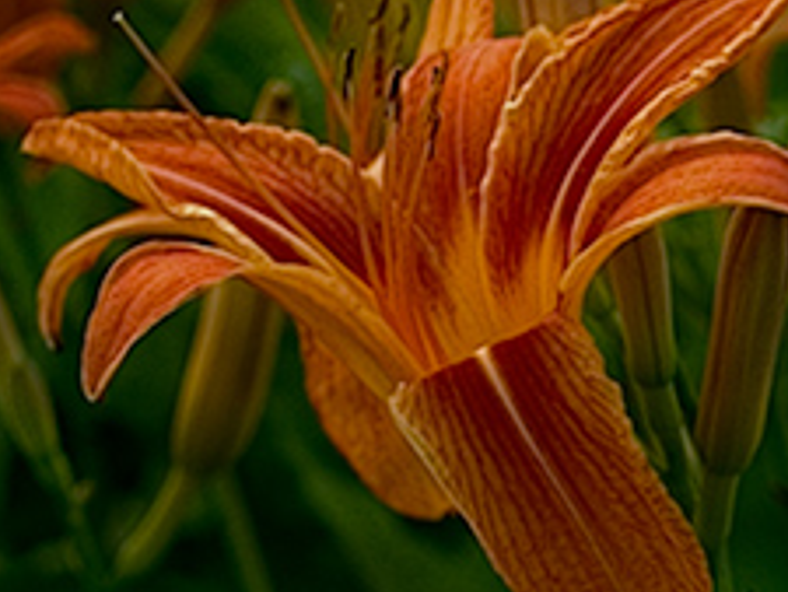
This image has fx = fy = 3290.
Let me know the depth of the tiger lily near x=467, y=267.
496 millimeters.
